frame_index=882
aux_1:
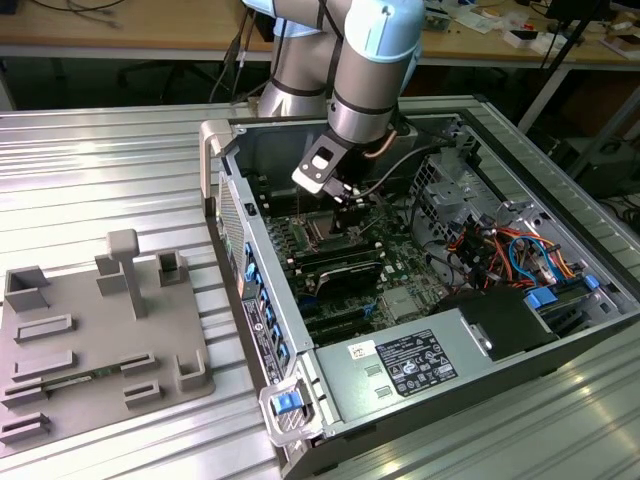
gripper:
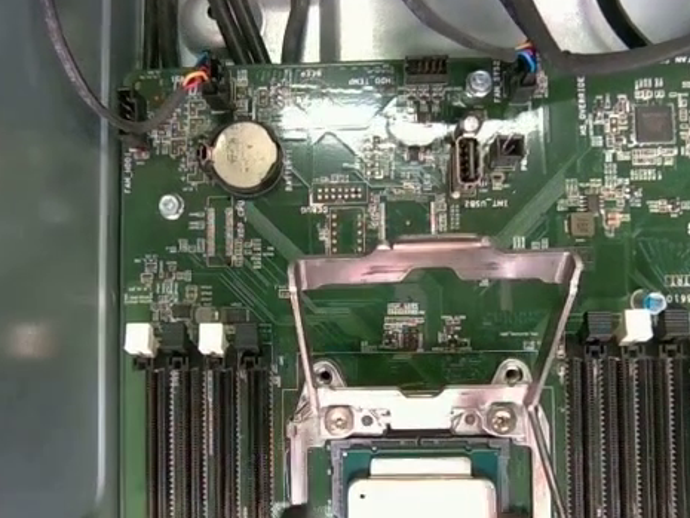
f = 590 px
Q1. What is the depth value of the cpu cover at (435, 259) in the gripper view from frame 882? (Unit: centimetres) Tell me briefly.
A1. Close to 17.5 centimetres.

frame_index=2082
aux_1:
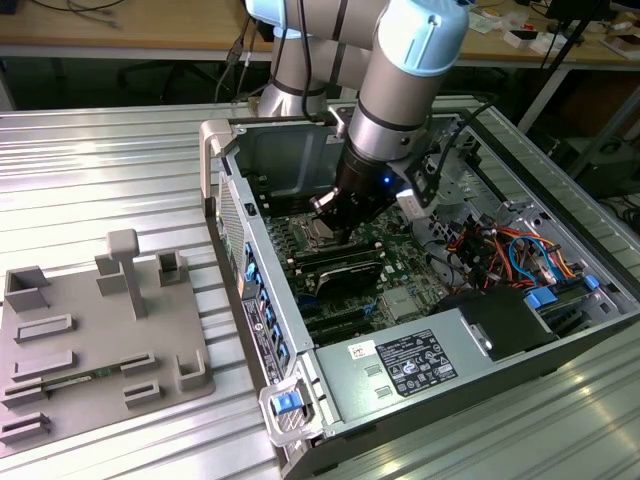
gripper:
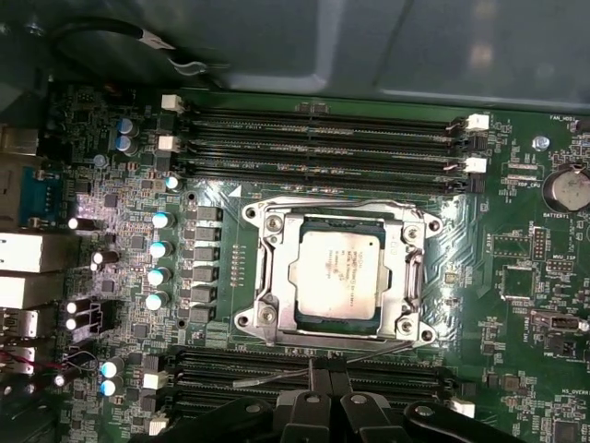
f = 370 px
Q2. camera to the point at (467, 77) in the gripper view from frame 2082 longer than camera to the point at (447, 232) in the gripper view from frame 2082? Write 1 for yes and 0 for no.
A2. 0

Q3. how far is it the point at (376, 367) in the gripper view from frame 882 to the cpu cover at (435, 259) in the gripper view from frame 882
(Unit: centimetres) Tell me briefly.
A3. Around 3.7 centimetres.

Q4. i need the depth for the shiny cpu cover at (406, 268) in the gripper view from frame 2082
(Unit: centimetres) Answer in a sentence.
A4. The shiny cpu cover at (406, 268) in the gripper view from frame 2082 sits about 18.1 centimetres away.

